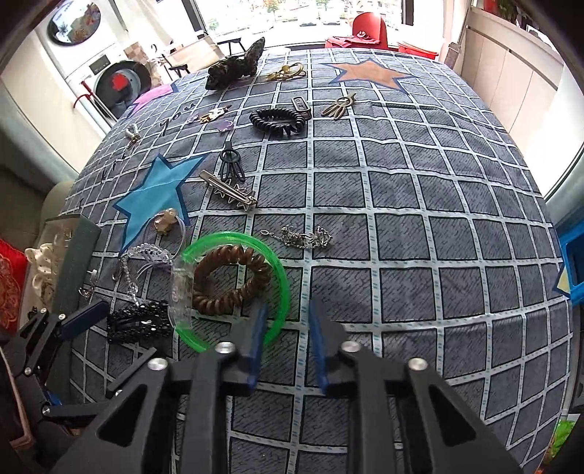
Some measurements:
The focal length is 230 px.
<question>Which is nearer to the camera, would you say: the point at column 417, row 95 or the point at column 375, row 279?</question>
<answer>point at column 375, row 279</answer>
<question>How far from the camera would you say the point at column 437, row 264 is (inches)? Leave out the unit.</question>
<answer>4.9</answer>
<question>Along the viewing direction, how far away is the point at column 268, row 68 (inches)? Leave out the unit.</question>
<answer>11.7</answer>
<question>Depth ordering question: the point at column 438, row 130 in front of the point at column 248, row 103 relative to the camera?</question>
<answer>yes</answer>
<question>What's the range from the camera to the point at column 223, row 326 (inches)? Leave out the unit.</question>
<answer>5.3</answer>
<question>I need the actual distance from the point at column 438, row 130 to the point at column 437, row 264, not the on-screen one. Give it in inches. Leave out the unit.</question>
<answer>6.3</answer>
<question>I need the actual distance from the point at column 248, row 103 to the point at column 223, row 326, not the on-screen one. Give it in inches. Leave out the unit.</question>
<answer>10.2</answer>
